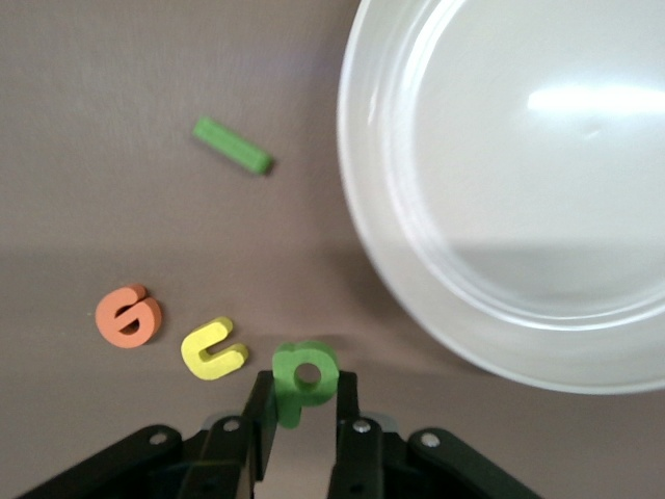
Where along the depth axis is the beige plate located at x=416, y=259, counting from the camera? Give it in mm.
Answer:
~155mm
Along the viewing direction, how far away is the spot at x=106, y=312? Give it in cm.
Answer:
~17.2cm
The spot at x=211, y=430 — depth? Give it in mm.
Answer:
~117mm
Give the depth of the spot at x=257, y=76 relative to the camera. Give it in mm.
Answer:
~161mm
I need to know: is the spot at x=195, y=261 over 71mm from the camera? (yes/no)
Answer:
Yes
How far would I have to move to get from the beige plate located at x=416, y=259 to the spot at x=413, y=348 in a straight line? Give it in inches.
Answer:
~1.8in
